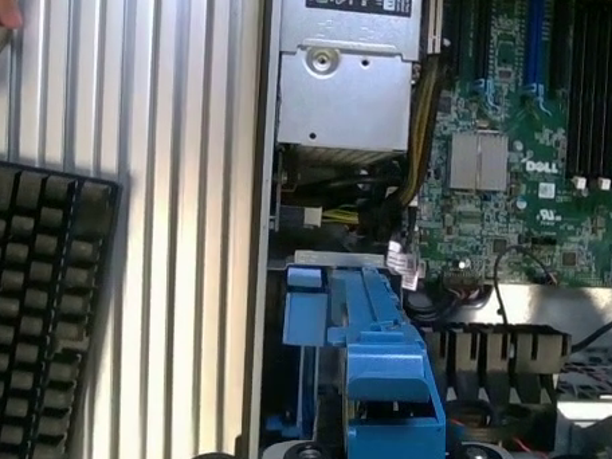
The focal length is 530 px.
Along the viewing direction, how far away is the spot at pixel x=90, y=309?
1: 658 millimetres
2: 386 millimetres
2
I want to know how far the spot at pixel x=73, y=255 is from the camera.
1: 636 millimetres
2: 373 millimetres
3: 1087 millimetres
2
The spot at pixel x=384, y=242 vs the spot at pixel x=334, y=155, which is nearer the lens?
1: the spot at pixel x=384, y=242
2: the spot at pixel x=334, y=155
2
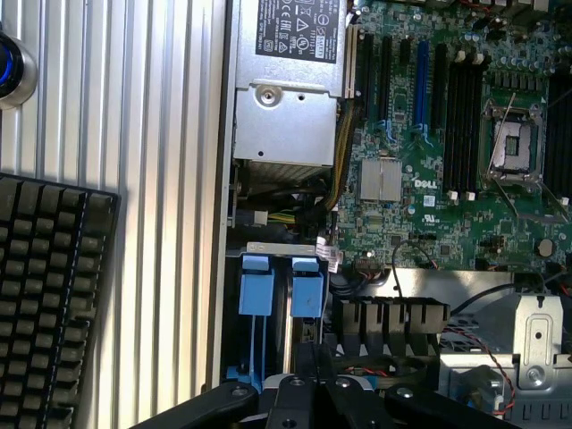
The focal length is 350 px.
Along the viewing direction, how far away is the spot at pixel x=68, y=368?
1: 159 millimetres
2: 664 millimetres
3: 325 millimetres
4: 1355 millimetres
3
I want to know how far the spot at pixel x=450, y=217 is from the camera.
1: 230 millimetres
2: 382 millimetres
2
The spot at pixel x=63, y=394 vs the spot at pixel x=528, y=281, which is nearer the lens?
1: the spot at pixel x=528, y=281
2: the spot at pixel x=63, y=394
2
